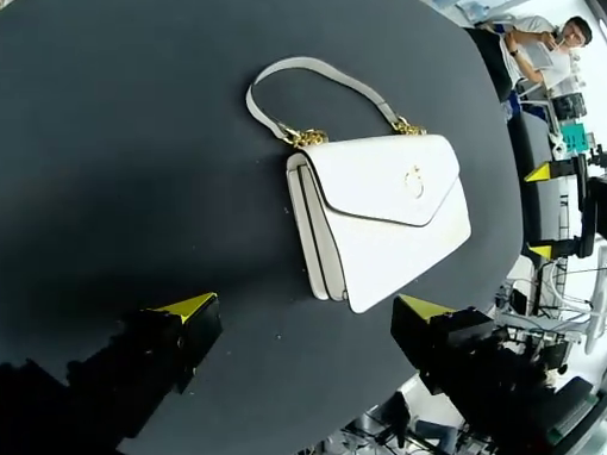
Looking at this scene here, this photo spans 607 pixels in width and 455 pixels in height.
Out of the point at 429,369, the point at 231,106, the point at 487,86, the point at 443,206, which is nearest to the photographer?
the point at 429,369

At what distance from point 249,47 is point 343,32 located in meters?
0.136

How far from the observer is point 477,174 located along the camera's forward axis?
38.2 cm

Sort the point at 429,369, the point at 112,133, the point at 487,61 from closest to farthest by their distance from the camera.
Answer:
the point at 429,369, the point at 112,133, the point at 487,61

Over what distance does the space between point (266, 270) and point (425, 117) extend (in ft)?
0.996

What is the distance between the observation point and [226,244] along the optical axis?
0.199 metres

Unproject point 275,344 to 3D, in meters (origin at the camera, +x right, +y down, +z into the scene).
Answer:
(-0.026, 0.110, 0.217)

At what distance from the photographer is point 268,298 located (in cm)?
21.4

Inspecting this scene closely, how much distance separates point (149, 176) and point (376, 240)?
187 mm

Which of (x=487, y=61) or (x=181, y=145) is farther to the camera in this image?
(x=487, y=61)

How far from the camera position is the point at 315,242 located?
0.200m

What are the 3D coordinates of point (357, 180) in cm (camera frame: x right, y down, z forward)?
(4.1, -3.6, 18.7)

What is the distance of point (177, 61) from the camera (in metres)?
0.171

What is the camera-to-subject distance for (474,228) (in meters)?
0.371

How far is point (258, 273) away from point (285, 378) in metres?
0.115

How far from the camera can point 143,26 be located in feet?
0.490

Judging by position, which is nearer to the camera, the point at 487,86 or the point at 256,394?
the point at 256,394

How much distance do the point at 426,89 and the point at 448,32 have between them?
0.295m

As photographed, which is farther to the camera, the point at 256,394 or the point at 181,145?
the point at 256,394

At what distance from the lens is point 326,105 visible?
0.238 meters

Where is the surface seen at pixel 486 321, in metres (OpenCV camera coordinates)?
(0.061, 0.033, 0.064)

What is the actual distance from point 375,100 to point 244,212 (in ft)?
0.654

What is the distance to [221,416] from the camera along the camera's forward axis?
0.193 meters
